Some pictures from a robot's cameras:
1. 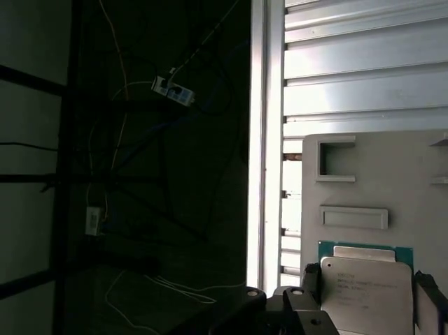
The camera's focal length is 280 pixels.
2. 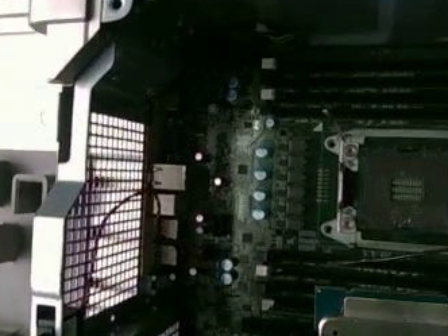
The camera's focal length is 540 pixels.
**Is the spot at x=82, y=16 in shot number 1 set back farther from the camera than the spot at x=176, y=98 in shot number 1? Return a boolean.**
true

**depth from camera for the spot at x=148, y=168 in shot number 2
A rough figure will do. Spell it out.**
thirty-three centimetres

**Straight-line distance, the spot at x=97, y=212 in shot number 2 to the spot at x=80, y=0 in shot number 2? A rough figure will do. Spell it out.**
ten centimetres

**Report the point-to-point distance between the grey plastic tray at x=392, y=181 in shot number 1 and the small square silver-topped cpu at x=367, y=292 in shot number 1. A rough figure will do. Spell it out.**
eleven centimetres

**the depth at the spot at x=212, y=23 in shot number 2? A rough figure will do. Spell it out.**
twenty-nine centimetres

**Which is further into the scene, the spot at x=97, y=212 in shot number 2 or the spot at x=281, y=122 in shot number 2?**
the spot at x=281, y=122 in shot number 2

